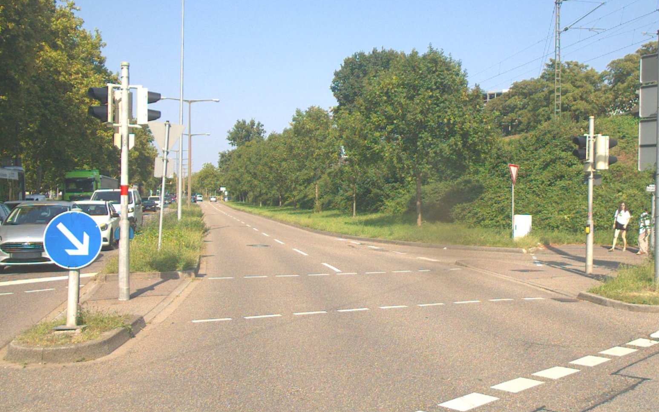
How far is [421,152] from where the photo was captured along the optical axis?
32.3m

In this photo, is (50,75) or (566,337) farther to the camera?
(50,75)

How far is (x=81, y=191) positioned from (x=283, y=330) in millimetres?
51963

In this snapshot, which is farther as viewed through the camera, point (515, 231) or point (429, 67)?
point (429, 67)

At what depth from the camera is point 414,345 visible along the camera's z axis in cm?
757

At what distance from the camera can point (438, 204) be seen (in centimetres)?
4271

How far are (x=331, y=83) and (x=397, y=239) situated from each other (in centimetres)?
3942

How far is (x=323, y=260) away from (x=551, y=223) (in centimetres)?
1341

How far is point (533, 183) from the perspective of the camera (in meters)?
32.5

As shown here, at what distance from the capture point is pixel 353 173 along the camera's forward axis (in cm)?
4679

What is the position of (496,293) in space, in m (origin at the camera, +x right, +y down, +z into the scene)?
(2.98, 1.48, 12.13)

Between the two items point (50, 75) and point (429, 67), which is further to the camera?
point (50, 75)

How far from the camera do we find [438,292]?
12207 mm

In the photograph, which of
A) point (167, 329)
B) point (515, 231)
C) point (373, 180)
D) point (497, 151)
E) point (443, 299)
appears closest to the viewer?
point (167, 329)

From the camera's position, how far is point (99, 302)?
1071 cm

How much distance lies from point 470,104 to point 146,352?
26565mm

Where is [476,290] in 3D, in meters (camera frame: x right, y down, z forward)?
(2.71, 1.49, 12.59)

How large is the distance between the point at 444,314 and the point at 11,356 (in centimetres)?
552

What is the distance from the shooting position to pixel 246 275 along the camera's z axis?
14.7 meters

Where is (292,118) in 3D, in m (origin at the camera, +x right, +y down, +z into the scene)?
(-3.38, -7.60, 62.97)

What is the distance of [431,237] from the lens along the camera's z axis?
88.1ft

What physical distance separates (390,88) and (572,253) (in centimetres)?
1266

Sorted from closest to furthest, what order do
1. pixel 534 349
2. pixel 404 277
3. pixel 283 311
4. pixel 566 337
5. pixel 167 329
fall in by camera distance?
pixel 534 349 → pixel 566 337 → pixel 167 329 → pixel 283 311 → pixel 404 277
